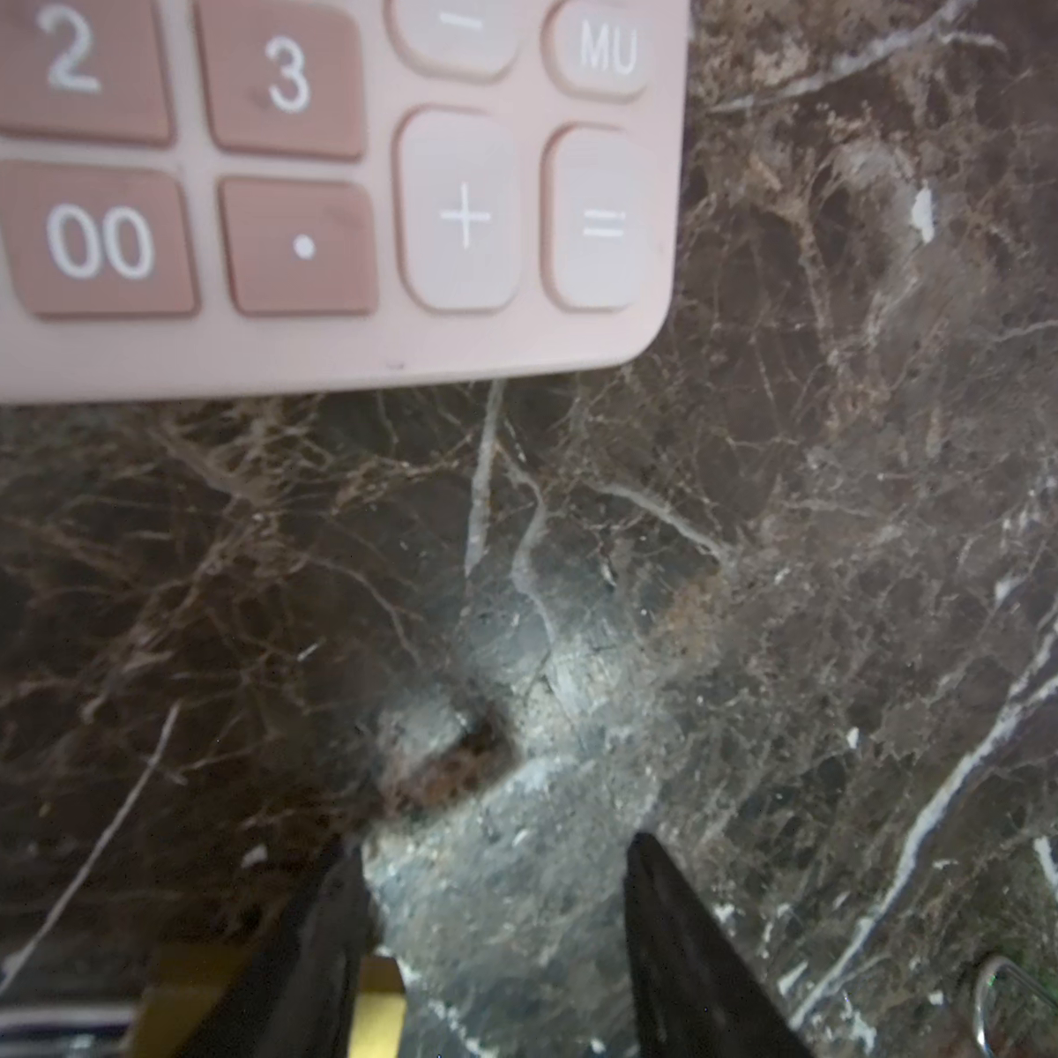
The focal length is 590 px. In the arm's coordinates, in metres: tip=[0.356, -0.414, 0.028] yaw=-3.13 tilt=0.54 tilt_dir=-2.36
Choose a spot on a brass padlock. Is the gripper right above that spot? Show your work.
Brass padlock: pixel (185, 994)
Where the gripper would land: (449, 815)
Gap right in the picture ≈ -0.043 m
Gap up in the picture ≈ -0.012 m
Picture right, in the arm's axes = (cos(yaw), sin(yaw)) = (cos(-3.13), sin(-3.13)) = (-1.000, -0.012)
Picture up, in the arm's axes = (-sin(yaw), cos(yaw)) = (0.012, -1.000)
Move = gap right * picture right + gap up * picture up = -0.043 * (-1.000, -0.012) + (-0.012) * (0.012, -1.000) = (0.043, 0.013) m
Target = tip + move = (0.356, -0.414) + (0.043, 0.013) = (0.399, -0.401) m
Distance to move = sqrt(0.043^2 + 0.013^2) = 0.045 m
Lined up (within 0.02 m)? 0.045 >= 0.02, so no
